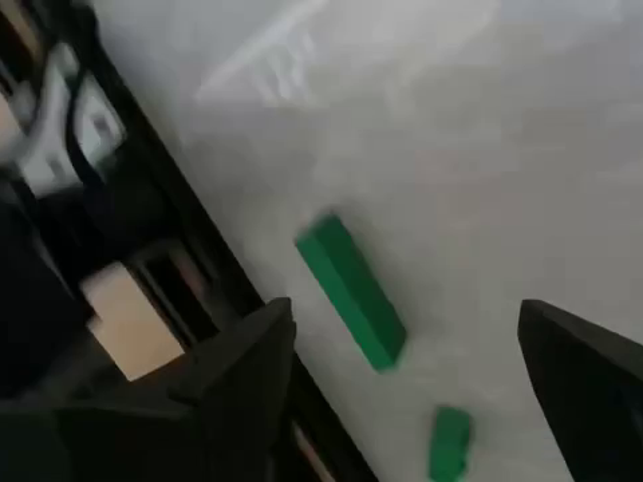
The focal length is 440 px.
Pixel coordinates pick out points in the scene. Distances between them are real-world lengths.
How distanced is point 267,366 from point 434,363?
0.677ft

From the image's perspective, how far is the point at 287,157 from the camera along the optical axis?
0.817ft

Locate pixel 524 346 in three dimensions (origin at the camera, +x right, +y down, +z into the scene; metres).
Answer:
(0.047, 0.024, 0.097)

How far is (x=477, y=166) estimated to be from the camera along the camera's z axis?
0.21 meters

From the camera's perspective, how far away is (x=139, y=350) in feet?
1.08

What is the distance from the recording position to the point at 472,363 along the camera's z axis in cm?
25.7

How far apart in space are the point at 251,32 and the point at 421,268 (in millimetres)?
156

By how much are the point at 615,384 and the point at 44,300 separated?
210mm

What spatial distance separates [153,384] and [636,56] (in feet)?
0.69

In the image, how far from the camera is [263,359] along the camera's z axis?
0.08m

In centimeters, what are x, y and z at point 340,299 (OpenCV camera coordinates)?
(1.1, 3.1, 23.3)

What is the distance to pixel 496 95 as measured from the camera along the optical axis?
0.20 m

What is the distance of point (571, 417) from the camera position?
78 mm

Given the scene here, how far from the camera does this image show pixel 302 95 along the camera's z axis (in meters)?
0.23

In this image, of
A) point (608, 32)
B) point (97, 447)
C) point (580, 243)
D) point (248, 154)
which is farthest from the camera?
point (248, 154)

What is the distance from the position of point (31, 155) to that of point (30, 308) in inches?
5.80

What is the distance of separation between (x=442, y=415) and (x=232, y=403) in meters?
0.24

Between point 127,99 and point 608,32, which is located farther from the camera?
point 127,99

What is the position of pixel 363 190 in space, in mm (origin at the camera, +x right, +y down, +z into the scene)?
(24, -28, 239)

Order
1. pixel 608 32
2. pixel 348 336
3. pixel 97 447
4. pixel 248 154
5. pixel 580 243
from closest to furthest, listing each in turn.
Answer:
pixel 97 447 < pixel 608 32 < pixel 580 243 < pixel 248 154 < pixel 348 336

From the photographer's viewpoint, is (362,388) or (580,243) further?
(362,388)

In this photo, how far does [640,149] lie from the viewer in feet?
0.59

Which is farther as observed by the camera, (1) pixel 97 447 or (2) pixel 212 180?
(2) pixel 212 180
